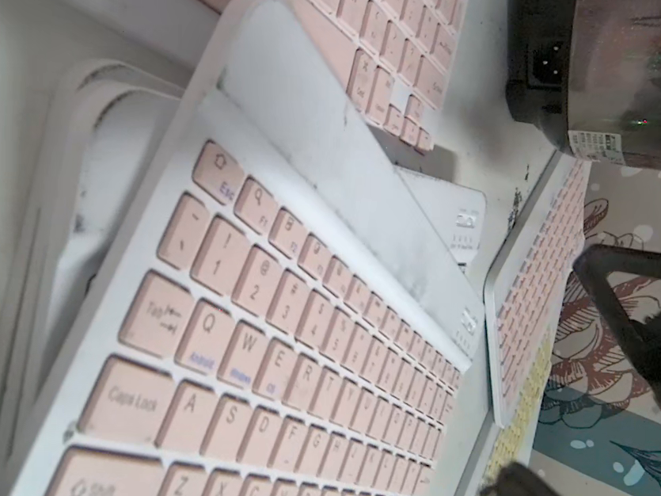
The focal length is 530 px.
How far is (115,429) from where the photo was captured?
10.6 cm

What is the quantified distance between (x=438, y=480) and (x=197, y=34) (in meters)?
0.363

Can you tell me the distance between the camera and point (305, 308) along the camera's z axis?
158 millimetres

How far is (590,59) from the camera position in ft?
0.961

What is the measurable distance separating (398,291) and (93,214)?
13.5cm

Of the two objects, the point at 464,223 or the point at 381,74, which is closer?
the point at 381,74

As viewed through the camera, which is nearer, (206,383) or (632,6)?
(206,383)

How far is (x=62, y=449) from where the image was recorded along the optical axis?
95 millimetres

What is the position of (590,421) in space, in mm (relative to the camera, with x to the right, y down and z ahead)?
(296, 188, 736)

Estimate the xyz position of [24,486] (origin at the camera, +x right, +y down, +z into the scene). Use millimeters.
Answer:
(-54, 40, 90)

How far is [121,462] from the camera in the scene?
109mm

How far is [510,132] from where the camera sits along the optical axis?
0.373 meters

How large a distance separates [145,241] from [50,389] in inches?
1.20

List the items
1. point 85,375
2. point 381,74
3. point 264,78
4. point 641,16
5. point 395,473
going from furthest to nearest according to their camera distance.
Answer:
1. point 641,16
2. point 395,473
3. point 381,74
4. point 264,78
5. point 85,375

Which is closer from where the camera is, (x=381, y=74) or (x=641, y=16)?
(x=381, y=74)

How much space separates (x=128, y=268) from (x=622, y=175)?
72.8 cm

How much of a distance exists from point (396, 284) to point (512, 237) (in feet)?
0.819

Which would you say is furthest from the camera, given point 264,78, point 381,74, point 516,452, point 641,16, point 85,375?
point 516,452

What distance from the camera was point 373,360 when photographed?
0.668 ft

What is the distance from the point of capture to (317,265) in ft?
0.517

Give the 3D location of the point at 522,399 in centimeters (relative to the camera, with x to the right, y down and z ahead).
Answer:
(17.3, 13.1, 57.1)

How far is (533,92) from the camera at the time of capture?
328 mm

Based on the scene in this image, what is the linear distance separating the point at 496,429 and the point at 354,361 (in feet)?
1.138
